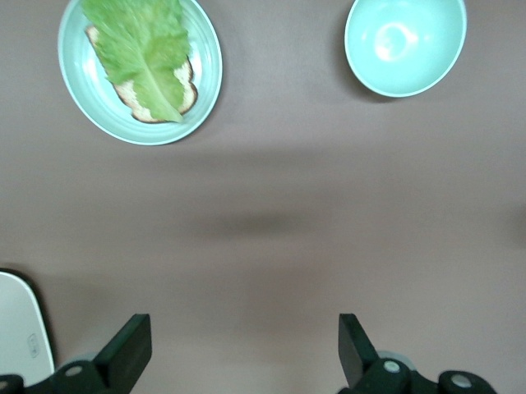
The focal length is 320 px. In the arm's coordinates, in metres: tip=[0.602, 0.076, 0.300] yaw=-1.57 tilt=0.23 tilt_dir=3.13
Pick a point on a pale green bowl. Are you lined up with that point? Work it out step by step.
Pale green bowl: at (404, 44)
Spot straight below the gripper: (258, 175)
Gap right in the image: about 0.188 m
Gap up in the image: about 0.169 m
Image right, in the arm's axes = (cos(yaw), sin(yaw)) = (cos(-1.57), sin(-1.57)) = (0.001, -1.000)
Image up, in the arm's axes = (-sin(yaw), cos(yaw)) = (1.000, 0.001)
Move = gap right * image right + gap up * image up = 0.188 * (0.001, -1.000) + 0.169 * (1.000, 0.001) = (0.169, -0.188) m
New position = tip + move = (0.602, 0.076) + (0.169, -0.188) = (0.771, -0.112) m
Length of the move = sqrt(0.169^2 + (-0.188)^2) = 0.253 m
Lined up (within 0.02 m)? 0.253 >= 0.02, so no
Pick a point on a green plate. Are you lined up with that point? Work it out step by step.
Green plate: at (94, 94)
Spot straight below the gripper: (258, 175)
Gap right in the image: about -0.213 m
Gap up in the image: about 0.115 m
Image right, in the arm's axes = (cos(yaw), sin(yaw)) = (cos(-1.57), sin(-1.57)) = (0.001, -1.000)
Image up, in the arm's axes = (-sin(yaw), cos(yaw)) = (1.000, 0.001)
Move = gap right * image right + gap up * image up = -0.213 * (0.001, -1.000) + 0.115 * (1.000, 0.001) = (0.115, 0.213) m
New position = tip + move = (0.602, 0.076) + (0.115, 0.213) = (0.717, 0.289) m
Length of the move = sqrt(0.115^2 + 0.213^2) = 0.242 m
Lined up (within 0.02 m)? 0.242 >= 0.02, so no
